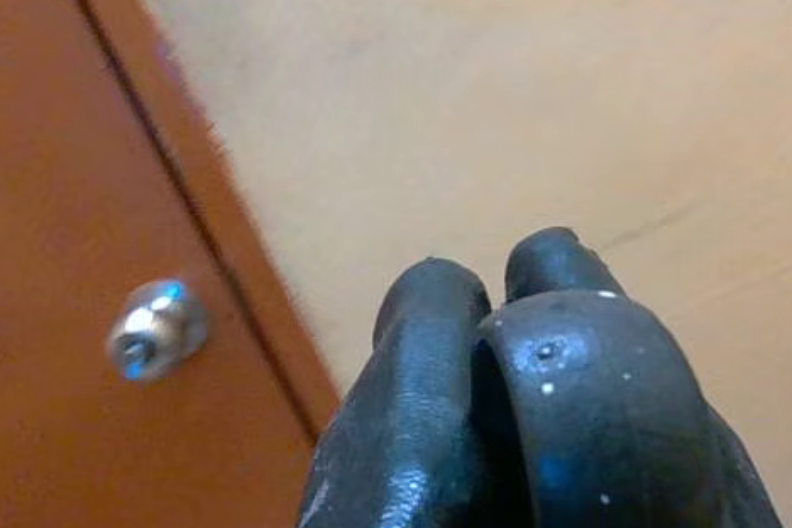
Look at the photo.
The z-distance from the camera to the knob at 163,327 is 45.3 cm.
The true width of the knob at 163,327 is 7.1 cm.
